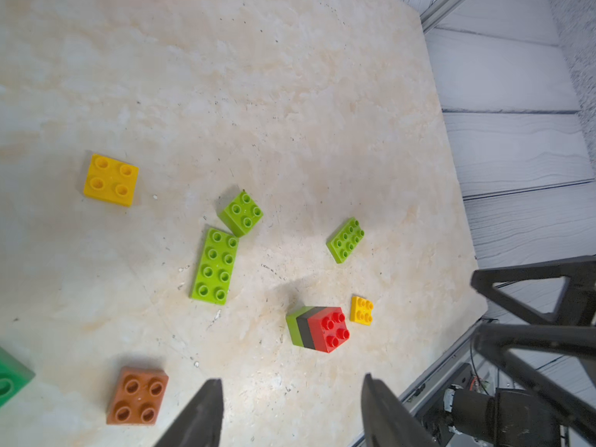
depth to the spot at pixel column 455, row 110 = 653 mm.
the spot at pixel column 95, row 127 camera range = 208 mm.
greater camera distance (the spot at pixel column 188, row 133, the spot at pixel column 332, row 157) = The spot at pixel column 332, row 157.
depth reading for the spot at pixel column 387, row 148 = 480 mm.
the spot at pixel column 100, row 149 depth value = 207 mm.
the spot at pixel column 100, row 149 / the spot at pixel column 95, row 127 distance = 17 mm.
